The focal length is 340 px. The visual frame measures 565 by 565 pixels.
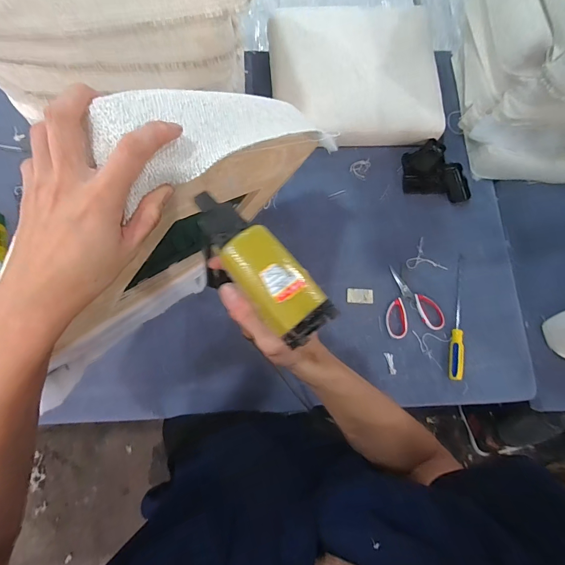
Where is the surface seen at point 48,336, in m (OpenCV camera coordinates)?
(-0.166, 0.039, 0.244)

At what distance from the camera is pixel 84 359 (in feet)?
1.775

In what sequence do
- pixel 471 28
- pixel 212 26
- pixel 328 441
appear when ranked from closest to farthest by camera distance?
1. pixel 328 441
2. pixel 212 26
3. pixel 471 28

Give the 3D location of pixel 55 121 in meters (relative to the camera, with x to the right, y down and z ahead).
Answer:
(-0.152, -0.108, 0.231)

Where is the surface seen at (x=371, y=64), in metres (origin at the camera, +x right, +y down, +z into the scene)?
(0.241, -0.590, 0.915)

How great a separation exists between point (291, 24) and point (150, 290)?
85.1 cm

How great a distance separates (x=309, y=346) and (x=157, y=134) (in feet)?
0.724

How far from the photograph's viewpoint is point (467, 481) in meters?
0.332

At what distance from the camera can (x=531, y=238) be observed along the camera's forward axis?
0.884 meters

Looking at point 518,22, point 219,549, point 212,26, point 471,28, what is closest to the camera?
point 219,549

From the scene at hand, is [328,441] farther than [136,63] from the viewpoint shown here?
No

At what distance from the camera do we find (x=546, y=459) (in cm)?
124.9

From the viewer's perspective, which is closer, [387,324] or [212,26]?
[212,26]

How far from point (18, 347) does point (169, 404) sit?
575mm

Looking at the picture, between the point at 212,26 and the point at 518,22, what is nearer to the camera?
the point at 212,26

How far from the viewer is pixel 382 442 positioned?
15.55 inches

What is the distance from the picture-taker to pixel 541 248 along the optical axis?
879 millimetres

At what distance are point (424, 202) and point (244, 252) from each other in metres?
0.780

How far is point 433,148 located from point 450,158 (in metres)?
0.078

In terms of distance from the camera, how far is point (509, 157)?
0.858 metres

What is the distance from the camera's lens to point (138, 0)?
0.495 m

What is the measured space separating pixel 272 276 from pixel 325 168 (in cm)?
73.3

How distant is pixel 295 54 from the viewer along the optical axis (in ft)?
3.032
